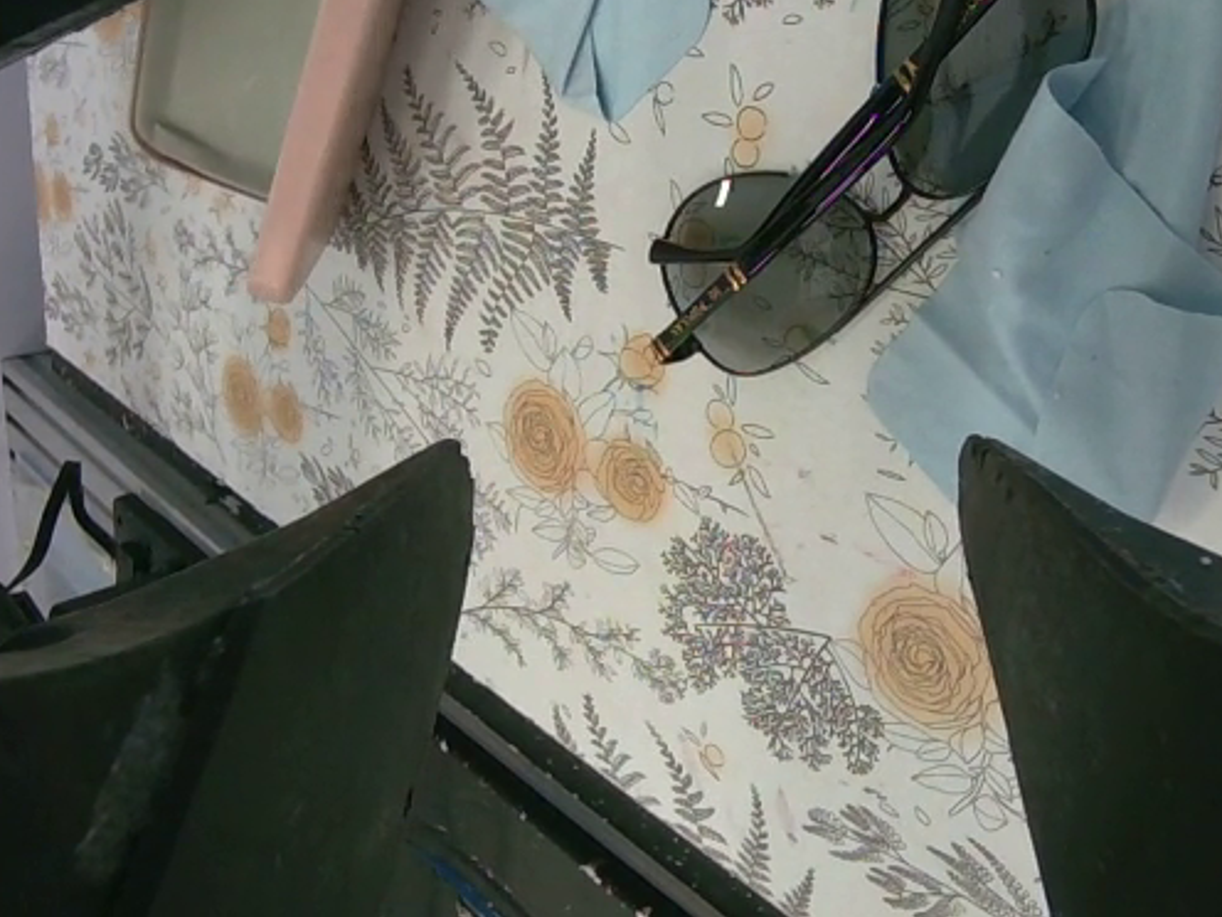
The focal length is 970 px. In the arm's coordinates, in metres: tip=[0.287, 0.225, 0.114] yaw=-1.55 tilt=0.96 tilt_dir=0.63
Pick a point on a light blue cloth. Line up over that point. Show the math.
Light blue cloth: at (1082, 336)
Where the gripper would land: (980, 378)
Offset right in the picture ≈ 0.025 m
Offset up in the picture ≈ 0.012 m
Picture right, in the arm's axes = (cos(yaw), sin(yaw)) = (cos(-1.55), sin(-1.55)) = (0.021, -1.000)
Picture up, in the arm's axes = (-sin(yaw), cos(yaw)) = (1.000, 0.021)
Move = offset right × picture right + offset up × picture up = 0.025 × (0.021, -1.000) + 0.012 × (1.000, 0.021) = (0.013, -0.025) m
New position = tip + move = (0.287, 0.225) + (0.013, -0.025) = (0.300, 0.200) m
Length of the move = √(0.013² + (-0.025)²) = 0.028 m
Lined up before the move (within 0.02 m)? 0.028 ≥ 0.02, so no
